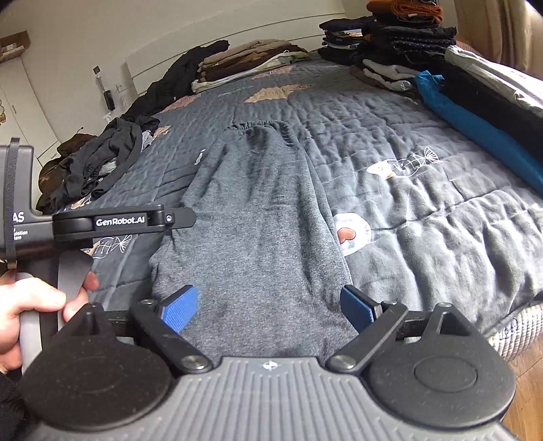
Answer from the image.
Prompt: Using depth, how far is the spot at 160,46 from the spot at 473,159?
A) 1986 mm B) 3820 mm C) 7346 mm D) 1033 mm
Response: A

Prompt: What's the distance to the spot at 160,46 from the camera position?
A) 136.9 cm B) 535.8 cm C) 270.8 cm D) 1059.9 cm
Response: A

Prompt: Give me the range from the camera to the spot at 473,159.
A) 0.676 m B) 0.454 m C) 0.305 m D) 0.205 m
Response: C

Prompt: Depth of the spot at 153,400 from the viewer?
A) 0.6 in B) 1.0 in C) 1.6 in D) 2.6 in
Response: C

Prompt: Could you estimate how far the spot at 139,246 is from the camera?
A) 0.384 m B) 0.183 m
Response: A

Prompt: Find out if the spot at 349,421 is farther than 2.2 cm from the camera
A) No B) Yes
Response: B

